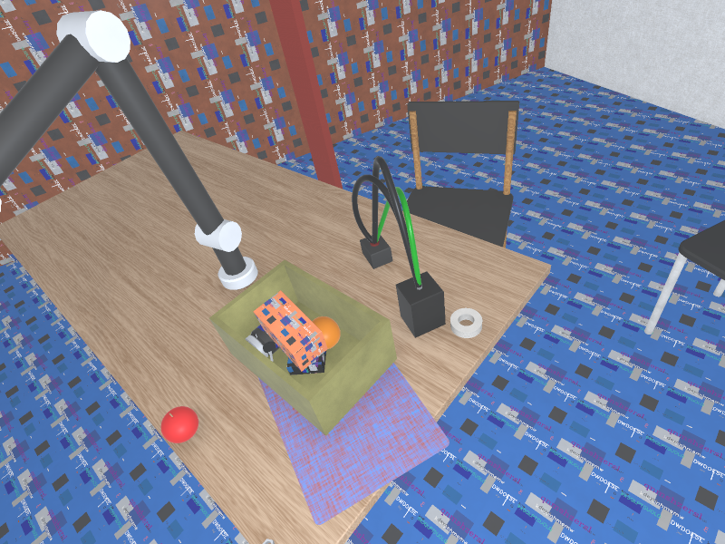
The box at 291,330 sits 0.8 m from the camera.
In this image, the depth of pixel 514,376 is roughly 1.7 m.
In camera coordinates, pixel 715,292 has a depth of 1.8 m.
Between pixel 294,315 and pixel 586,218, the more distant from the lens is pixel 586,218.
